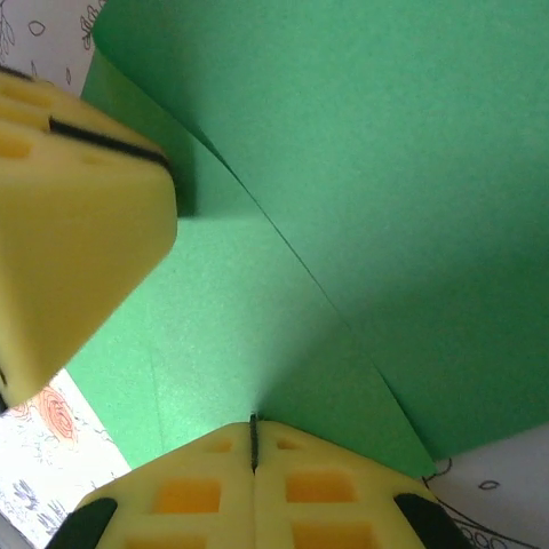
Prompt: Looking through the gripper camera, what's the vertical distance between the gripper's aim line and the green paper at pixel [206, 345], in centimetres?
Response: 1.8 centimeters up

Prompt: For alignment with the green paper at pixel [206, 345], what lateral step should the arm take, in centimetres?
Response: 1.0 centimeters left

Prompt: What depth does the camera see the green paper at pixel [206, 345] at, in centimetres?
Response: 9.4 centimeters

